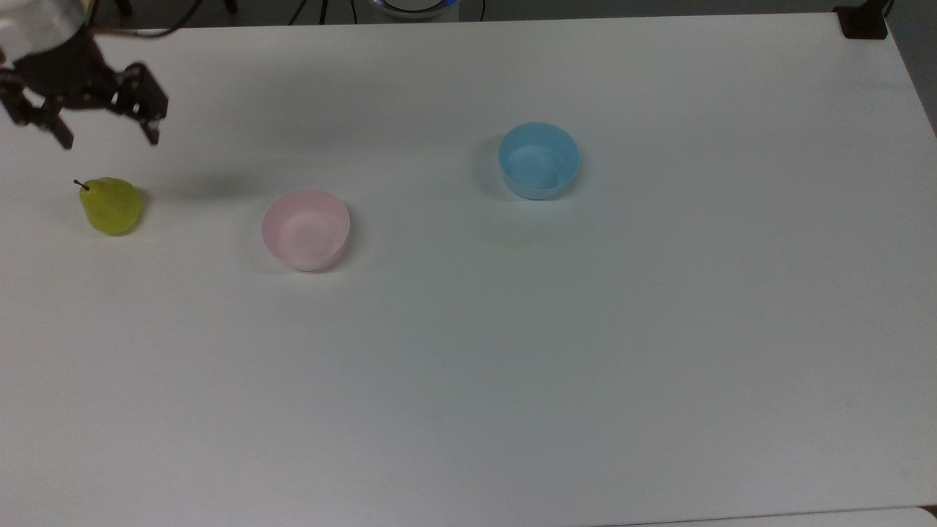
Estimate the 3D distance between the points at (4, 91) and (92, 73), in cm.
9.6
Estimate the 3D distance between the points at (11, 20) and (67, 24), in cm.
4.4
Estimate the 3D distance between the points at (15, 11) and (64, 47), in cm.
5.6
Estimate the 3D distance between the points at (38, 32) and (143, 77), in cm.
10.8
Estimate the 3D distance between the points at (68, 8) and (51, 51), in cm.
4.4
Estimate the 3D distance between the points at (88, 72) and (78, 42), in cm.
3.1
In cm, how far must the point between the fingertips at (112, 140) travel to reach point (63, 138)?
4.6
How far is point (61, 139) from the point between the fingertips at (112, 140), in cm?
4.8
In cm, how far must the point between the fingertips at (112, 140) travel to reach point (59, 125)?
5.1
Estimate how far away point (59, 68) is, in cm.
58.8
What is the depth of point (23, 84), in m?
0.64
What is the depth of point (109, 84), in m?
0.64
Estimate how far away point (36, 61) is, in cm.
57.3
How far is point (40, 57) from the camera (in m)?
0.57
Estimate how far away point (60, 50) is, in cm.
57.6
